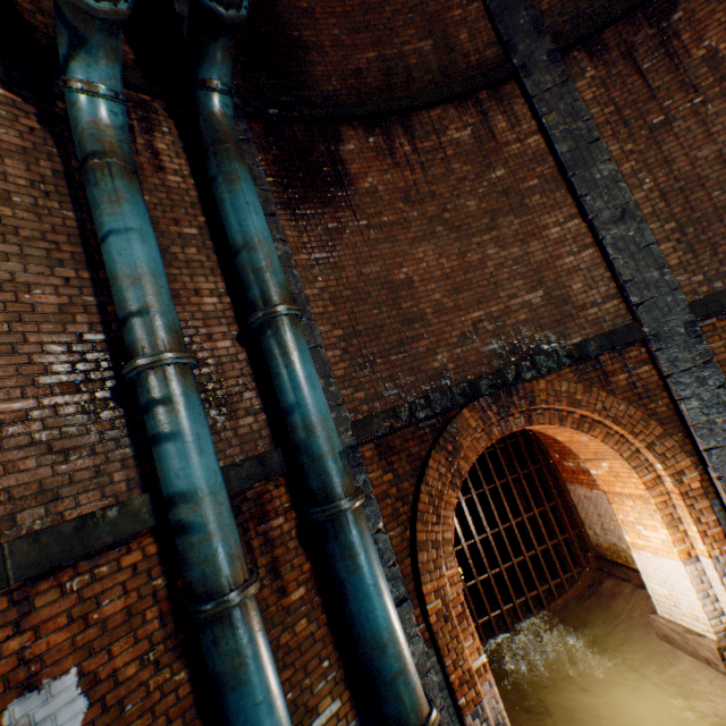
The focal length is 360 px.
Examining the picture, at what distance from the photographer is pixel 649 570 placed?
5.82 m

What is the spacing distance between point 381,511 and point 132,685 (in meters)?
2.72

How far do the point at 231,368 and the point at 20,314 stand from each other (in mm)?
1792

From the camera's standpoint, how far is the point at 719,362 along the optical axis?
5410 mm

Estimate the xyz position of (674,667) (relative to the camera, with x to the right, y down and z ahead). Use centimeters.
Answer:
(464, 454, 541)

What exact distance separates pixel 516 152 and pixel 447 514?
6016 millimetres

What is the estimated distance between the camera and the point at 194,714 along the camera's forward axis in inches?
113

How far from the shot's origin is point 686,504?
5.23 meters

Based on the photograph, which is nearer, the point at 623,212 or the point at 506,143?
the point at 623,212

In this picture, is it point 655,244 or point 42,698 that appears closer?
point 42,698

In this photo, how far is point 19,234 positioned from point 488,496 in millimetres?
8411

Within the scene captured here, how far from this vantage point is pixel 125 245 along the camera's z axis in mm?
3236

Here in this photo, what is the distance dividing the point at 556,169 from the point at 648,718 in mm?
8252

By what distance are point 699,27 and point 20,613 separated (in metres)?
10.5

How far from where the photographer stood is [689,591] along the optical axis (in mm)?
5285

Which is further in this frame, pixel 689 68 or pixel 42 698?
pixel 689 68

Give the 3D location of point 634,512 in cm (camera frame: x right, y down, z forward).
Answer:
(431, 237, 576)

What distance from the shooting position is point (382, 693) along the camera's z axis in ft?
11.1

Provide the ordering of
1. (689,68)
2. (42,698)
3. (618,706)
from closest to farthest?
(42,698) → (618,706) → (689,68)

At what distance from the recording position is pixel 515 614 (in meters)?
7.58

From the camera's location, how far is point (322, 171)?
570cm

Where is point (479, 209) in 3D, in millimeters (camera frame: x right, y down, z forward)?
(1958, -2589, 6113)

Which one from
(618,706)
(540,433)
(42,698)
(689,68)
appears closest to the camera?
(42,698)
